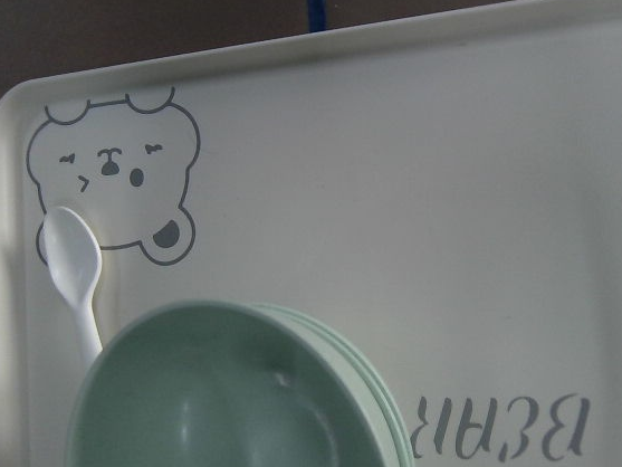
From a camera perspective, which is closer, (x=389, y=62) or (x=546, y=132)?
(x=546, y=132)

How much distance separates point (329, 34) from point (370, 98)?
0.128 feet

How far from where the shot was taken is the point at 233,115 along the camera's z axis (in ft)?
0.92

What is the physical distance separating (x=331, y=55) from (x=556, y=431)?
0.21 metres

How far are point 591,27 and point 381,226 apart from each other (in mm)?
134

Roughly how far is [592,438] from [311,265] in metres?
0.15

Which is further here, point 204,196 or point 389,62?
point 204,196

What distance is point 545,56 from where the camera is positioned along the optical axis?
24.4 centimetres

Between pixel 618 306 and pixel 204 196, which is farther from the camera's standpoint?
pixel 204 196

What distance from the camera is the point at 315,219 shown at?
0.875 feet

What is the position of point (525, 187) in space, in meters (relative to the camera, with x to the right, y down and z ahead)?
(0.101, -0.022, 0.243)

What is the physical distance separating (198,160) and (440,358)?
164 mm

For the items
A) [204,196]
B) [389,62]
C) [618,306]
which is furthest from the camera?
[204,196]

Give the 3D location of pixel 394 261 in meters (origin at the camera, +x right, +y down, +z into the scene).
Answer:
(0.042, 0.014, 0.255)

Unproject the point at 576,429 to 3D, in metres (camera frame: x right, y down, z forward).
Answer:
(0.121, 0.089, 0.231)

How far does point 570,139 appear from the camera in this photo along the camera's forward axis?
0.24 m

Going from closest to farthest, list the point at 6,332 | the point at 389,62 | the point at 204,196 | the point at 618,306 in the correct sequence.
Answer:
the point at 618,306, the point at 389,62, the point at 204,196, the point at 6,332

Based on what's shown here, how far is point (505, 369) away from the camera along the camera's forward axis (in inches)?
9.43

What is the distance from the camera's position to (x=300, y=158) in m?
0.27

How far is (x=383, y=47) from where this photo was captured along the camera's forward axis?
26.2cm

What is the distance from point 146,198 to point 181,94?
61mm

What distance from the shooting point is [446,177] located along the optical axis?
25.2cm

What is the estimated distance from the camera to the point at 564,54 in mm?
242
